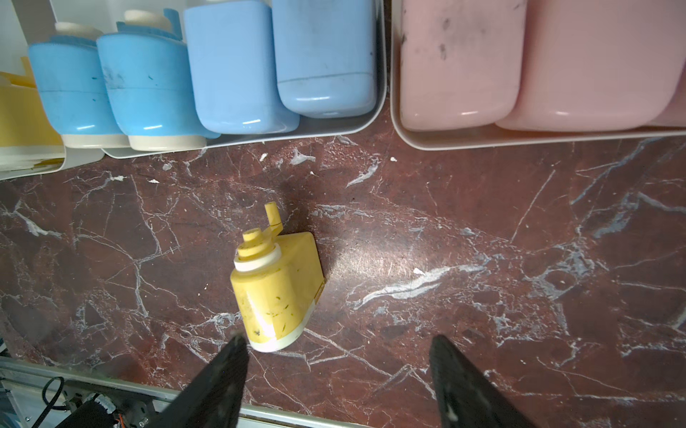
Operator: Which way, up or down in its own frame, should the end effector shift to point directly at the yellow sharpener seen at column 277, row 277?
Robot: down
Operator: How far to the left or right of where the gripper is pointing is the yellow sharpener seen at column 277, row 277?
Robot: 4.5cm left
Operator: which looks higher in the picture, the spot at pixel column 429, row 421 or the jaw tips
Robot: the jaw tips
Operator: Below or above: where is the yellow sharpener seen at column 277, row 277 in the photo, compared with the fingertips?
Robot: above
